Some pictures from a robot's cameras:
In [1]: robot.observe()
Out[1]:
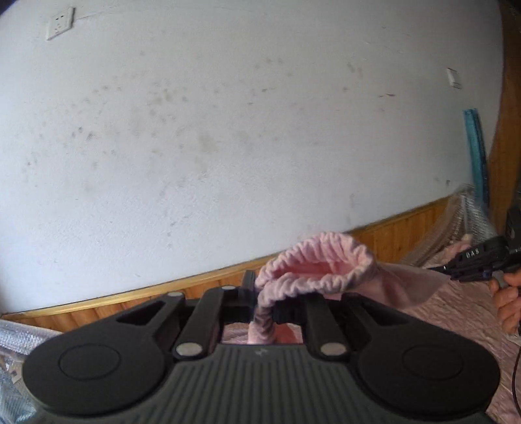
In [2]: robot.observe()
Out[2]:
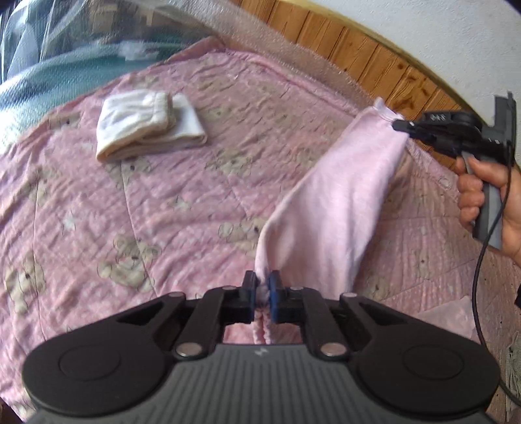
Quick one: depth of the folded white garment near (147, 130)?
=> ~27.0 centimeters
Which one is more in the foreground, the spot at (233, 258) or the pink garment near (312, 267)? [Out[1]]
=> the pink garment near (312, 267)
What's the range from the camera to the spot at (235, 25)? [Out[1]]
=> ~44.2 centimeters
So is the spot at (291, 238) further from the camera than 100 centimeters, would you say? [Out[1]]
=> nope
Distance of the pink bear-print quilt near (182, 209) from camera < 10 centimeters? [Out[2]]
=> nope
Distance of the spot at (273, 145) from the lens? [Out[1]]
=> ~54.5 centimeters
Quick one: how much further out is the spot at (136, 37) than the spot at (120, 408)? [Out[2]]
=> ~41.6 centimeters
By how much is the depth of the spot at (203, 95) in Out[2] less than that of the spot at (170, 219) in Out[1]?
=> 12.6 centimeters
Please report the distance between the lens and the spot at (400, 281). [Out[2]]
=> ~29.8 centimeters
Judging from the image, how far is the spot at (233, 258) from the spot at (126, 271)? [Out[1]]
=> ~27.8 centimeters
